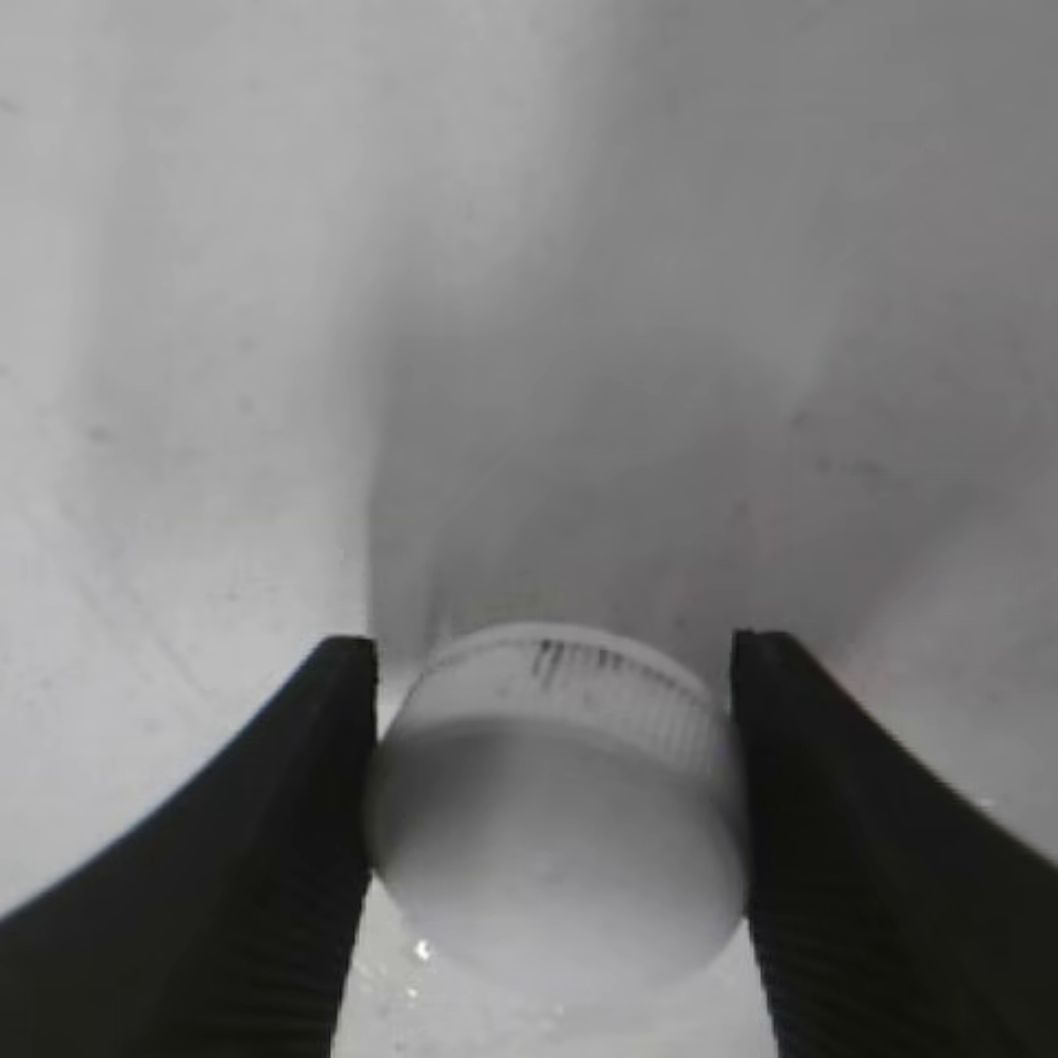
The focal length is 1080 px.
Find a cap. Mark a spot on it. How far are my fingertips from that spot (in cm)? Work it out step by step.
Where the fingertips would meet: at (560, 715), depth ~ 12.1 cm
Cap: at (558, 847), depth ~ 10.3 cm
Forward = object depth - fingertip depth = 10.3 - 12.1 = -1.8 cm
Right of the fingertips ~ 0.0 cm
Down from the fingertips ~ 0.9 cm
Distance = sqrt(forward**2 + right**2 + down**2) = sqrt((-1.8)**2 + 0.0**2 + 0.9**2) = 2.0 cm
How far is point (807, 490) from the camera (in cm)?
11.6
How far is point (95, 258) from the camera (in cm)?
11.2
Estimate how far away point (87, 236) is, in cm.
11.1
